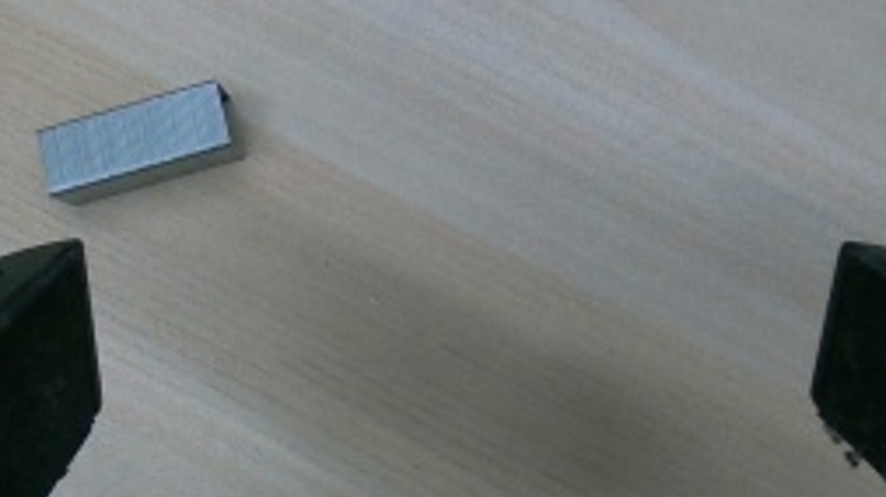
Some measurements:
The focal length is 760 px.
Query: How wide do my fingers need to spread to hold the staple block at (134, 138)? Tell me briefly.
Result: Looks like 15 millimeters.
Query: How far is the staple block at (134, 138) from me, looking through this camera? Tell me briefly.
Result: The camera is 132 millimeters from the staple block at (134, 138).
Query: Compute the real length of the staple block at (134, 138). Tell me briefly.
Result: About 34 millimeters.
